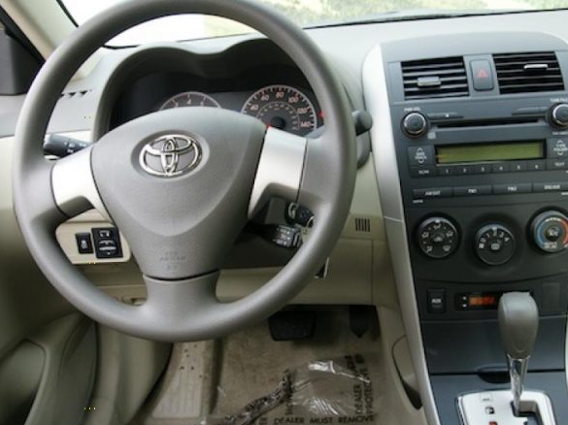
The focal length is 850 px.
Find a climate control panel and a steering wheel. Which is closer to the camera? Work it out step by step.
Climate control panel: at (495, 237), depth ≈ 105.8 cm
Steering wheel: at (184, 180), depth ≈ 87.0 cm
Compare the depths: 87.0 < 105.8
Closer to the camera: steering wheel
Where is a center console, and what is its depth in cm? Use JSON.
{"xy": [487, 223], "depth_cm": 106.4}
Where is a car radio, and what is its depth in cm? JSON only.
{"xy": [489, 149], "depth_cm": 105.8}
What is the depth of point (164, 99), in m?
1.14
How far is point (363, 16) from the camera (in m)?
1.22
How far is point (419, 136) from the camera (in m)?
1.05
